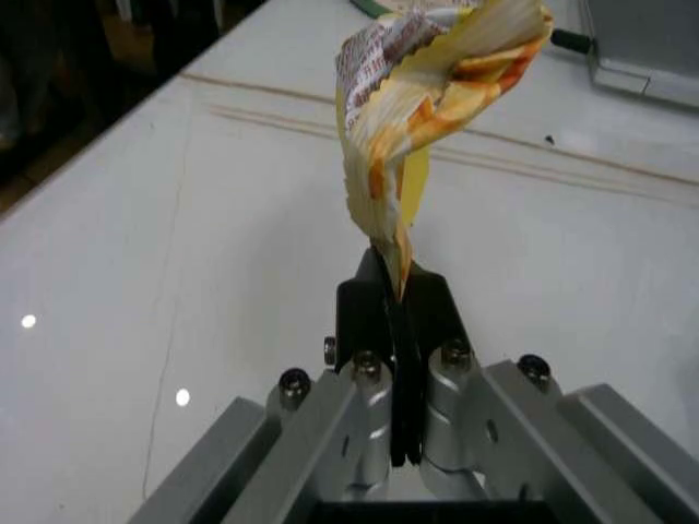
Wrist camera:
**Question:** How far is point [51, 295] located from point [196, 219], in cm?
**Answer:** 6.3

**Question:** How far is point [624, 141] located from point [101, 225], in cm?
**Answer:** 30.8

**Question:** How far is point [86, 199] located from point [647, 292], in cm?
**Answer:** 27.7

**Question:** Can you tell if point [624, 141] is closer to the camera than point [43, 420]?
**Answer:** No.

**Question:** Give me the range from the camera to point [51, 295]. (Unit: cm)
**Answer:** 15.0

